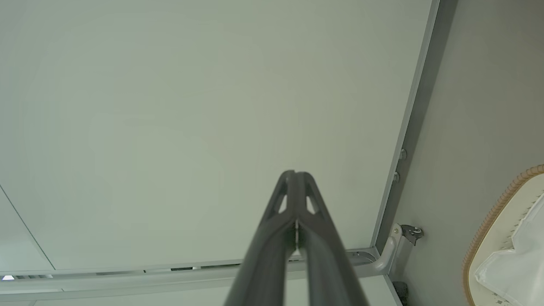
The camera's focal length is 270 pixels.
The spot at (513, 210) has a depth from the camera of 366 mm.
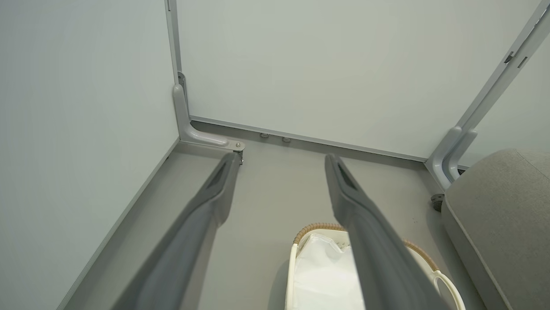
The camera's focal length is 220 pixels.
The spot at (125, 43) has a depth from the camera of 380 mm.
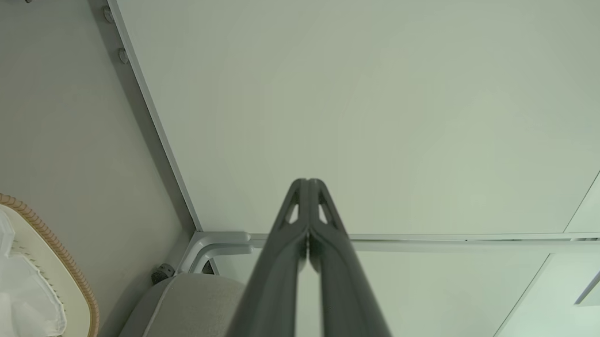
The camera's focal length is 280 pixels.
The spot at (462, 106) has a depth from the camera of 623 mm.
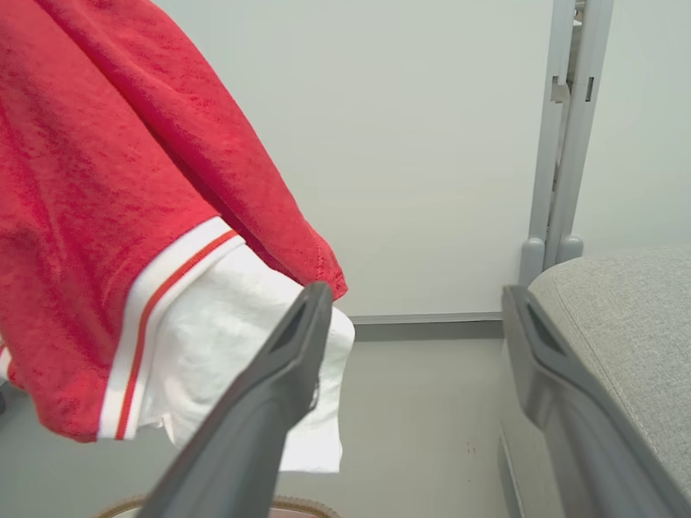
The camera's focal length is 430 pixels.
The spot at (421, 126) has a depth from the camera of 671 mm.
